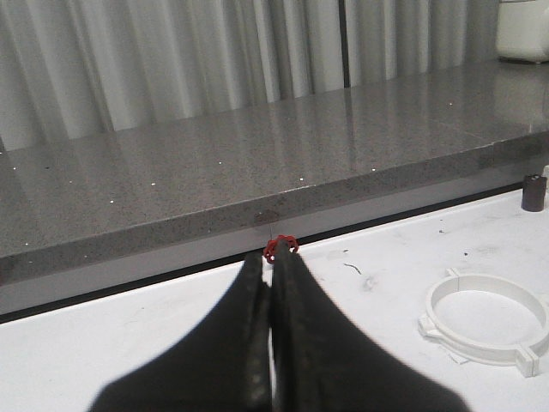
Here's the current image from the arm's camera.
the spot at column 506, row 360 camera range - 40.2 centimetres.
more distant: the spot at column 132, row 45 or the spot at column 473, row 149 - The spot at column 132, row 45.
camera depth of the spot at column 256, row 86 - 120.8 centimetres.
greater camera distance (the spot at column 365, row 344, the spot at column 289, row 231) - The spot at column 289, row 231.
